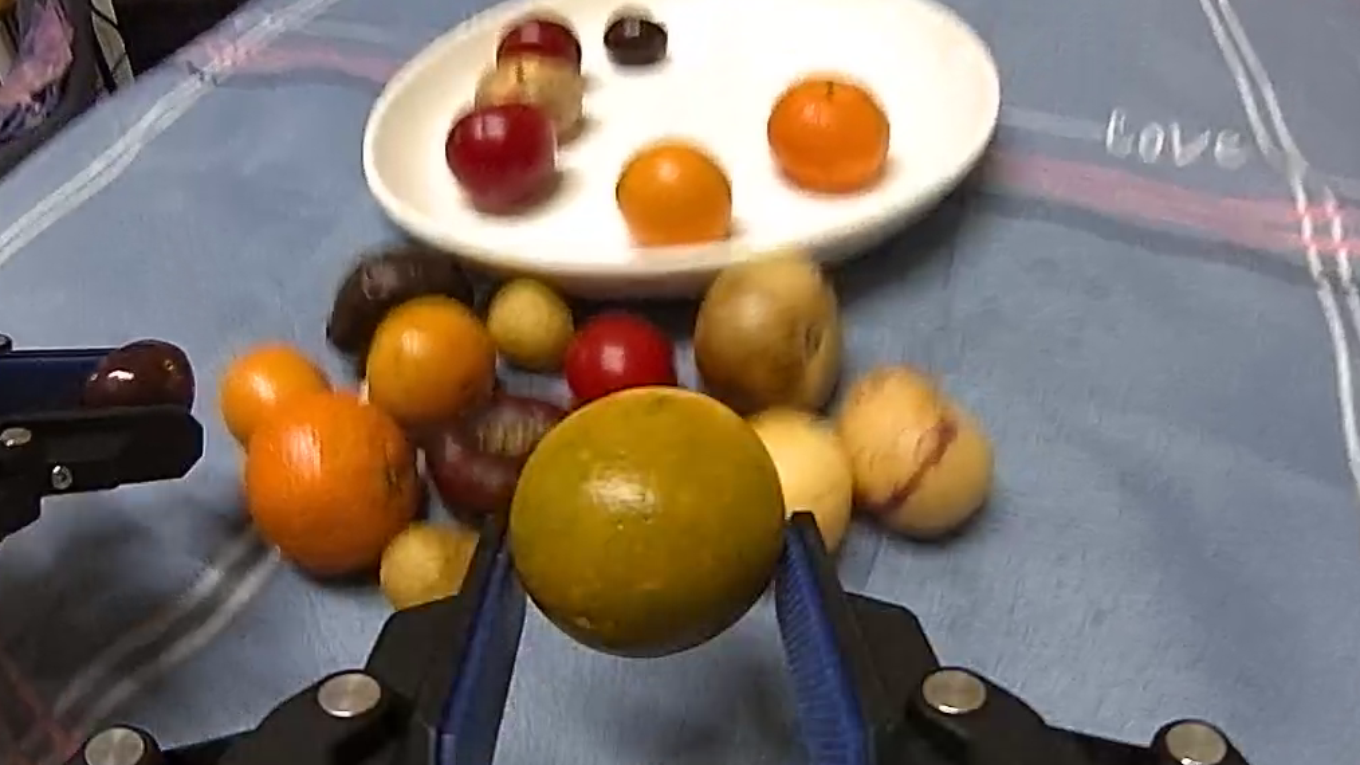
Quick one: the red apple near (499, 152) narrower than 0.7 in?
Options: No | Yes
No
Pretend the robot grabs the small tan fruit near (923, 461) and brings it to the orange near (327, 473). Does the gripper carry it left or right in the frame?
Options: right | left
left
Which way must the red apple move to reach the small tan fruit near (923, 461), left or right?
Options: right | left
right
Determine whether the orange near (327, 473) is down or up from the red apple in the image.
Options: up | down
down
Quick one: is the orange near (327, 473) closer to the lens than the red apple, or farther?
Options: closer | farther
closer
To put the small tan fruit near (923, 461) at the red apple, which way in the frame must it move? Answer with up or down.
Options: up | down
up
